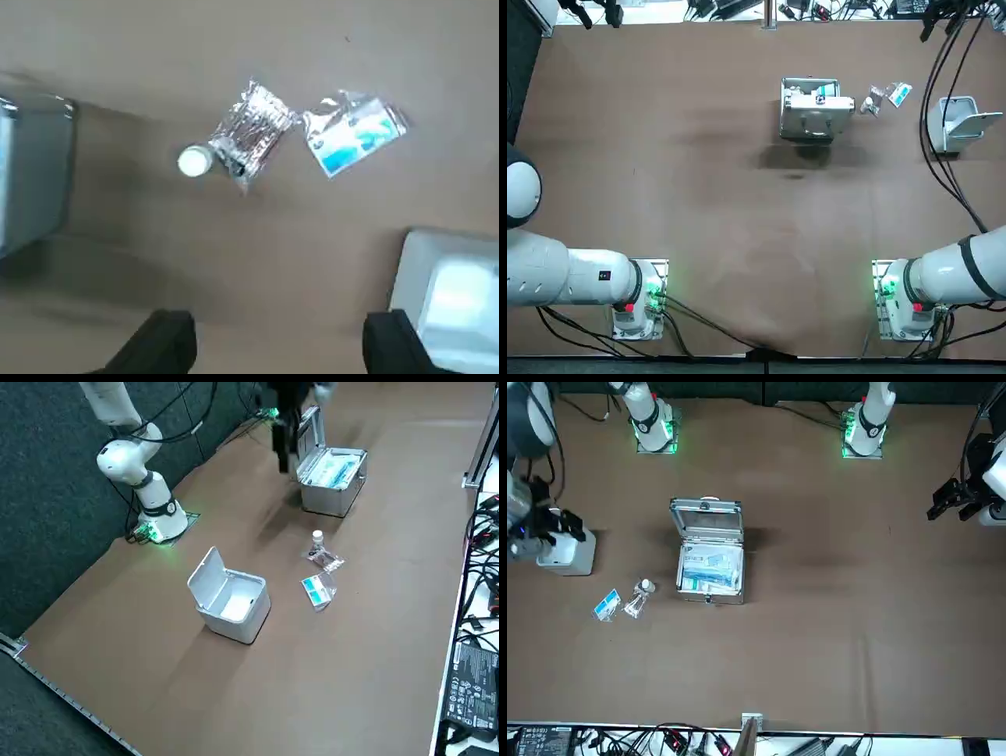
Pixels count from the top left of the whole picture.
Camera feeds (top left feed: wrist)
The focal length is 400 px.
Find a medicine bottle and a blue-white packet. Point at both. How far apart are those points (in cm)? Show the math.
Medicine bottle: at (195, 161), depth ≈ 43.0 cm
Blue-white packet: at (350, 134), depth ≈ 49.0 cm
Gap across the image ≈ 17.7 cm
Depth gap = 49.0 - 43.0 = 6.0 cm
Total distance = √(gap across the image² + depth gap²) = √(17.7² + 6.0²) = 18.7 cm
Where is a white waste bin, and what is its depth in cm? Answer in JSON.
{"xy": [478, 304], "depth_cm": 53.8}
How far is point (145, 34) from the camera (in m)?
0.455
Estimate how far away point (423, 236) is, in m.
0.474
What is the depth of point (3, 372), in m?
0.535
